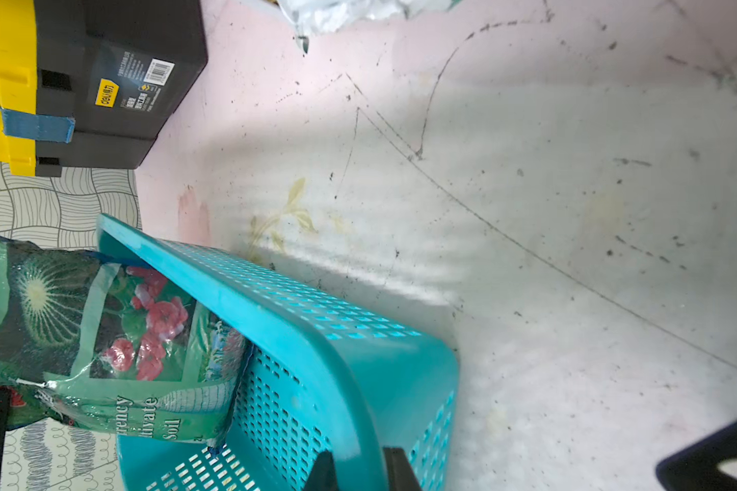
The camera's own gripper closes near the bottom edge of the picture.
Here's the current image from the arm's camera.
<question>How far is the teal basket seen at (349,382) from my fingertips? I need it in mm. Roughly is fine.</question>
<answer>31 millimetres</answer>
